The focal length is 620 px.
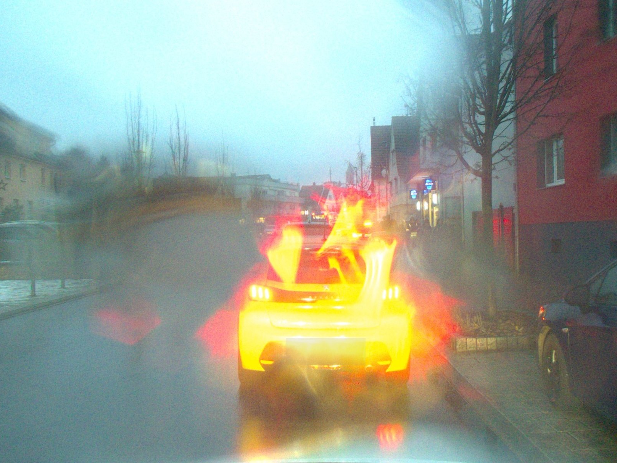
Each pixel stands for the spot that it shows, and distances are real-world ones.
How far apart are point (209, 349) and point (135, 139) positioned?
1745 cm

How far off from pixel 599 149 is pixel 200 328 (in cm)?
892

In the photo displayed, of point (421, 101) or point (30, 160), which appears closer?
point (421, 101)

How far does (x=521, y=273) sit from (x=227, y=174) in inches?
1179

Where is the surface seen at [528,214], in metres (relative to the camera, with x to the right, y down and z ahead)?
(6.11, -0.45, 17.09)

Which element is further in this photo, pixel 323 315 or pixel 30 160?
pixel 30 160

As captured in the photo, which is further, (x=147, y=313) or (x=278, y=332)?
(x=147, y=313)

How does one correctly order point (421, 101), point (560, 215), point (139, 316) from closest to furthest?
point (421, 101), point (139, 316), point (560, 215)

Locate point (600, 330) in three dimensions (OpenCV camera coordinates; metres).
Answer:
(2.06, 0.66, 4.34)

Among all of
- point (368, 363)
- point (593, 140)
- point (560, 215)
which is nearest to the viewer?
point (368, 363)

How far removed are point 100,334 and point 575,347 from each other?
22.0 ft

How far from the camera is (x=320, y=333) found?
5596mm

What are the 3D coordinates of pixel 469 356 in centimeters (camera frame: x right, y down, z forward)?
(192, 142, 740)

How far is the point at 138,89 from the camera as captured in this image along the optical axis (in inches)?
950

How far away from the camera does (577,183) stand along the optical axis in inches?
547

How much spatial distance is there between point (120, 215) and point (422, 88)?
69972 millimetres

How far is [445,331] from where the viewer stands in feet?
28.7

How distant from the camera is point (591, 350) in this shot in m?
4.51

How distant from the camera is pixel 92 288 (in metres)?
15.1

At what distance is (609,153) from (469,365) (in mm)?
7755

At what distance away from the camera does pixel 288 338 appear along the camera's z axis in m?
5.60

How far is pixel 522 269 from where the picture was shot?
1856cm

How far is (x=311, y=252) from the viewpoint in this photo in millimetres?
6028
